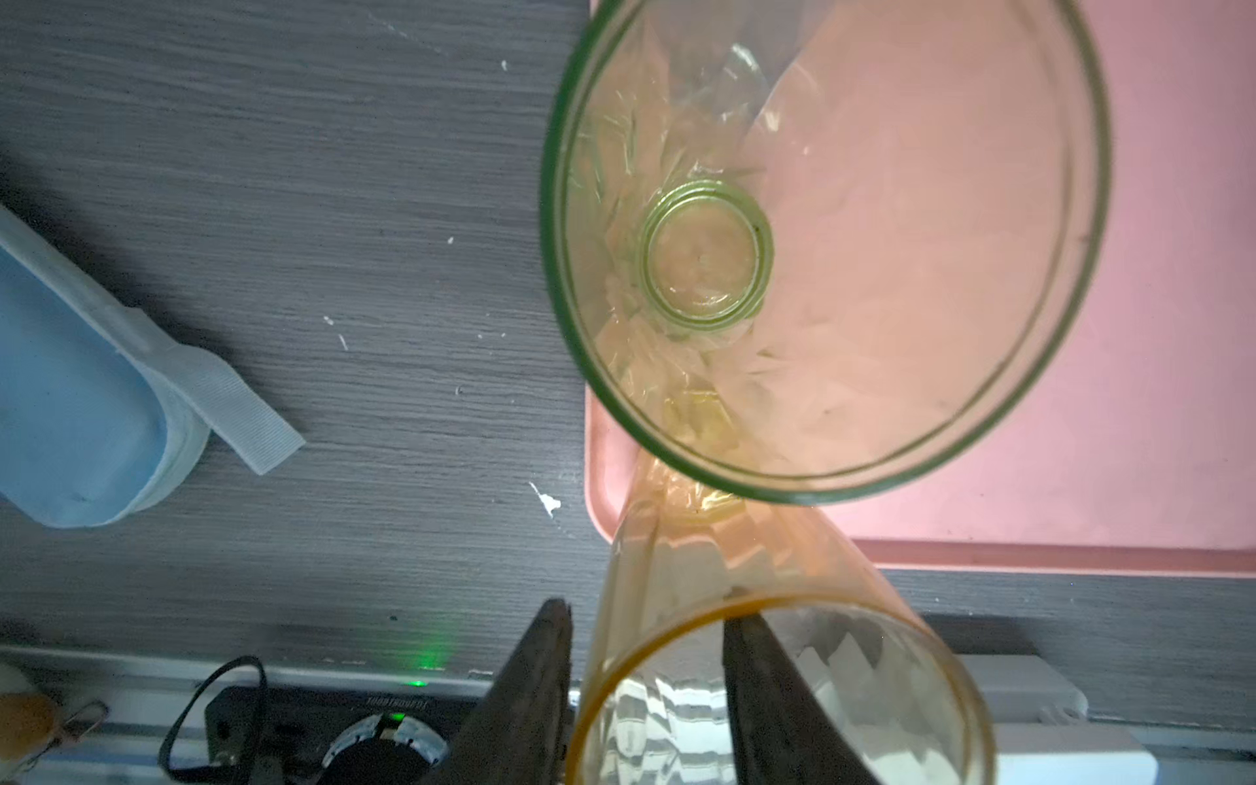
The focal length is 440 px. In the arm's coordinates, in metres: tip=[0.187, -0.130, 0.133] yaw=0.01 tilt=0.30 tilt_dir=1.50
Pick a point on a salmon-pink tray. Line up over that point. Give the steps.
Salmon-pink tray: at (1109, 481)
Spot straight below the gripper: (633, 439)
Gap right in the image: about 0.247 m
Gap up in the image: about -0.023 m
Image right, in the arm's axes = (cos(yaw), sin(yaw)) = (cos(0.01), sin(0.01)) = (1.000, 0.010)
Image up, in the arm's axes = (-sin(yaw), cos(yaw)) = (-0.010, 1.000)
Move = gap right * image right + gap up * image up = 0.247 * (1.000, 0.010) + (-0.023) * (-0.010, 1.000) = (0.247, -0.021) m
Target = tip + move = (0.187, -0.130) + (0.247, -0.021) = (0.434, -0.151) m
Distance to move = sqrt(0.247^2 + (-0.021)^2) = 0.248 m
Lined up to begin with (within 0.02 m)? 0.248 >= 0.02, so no
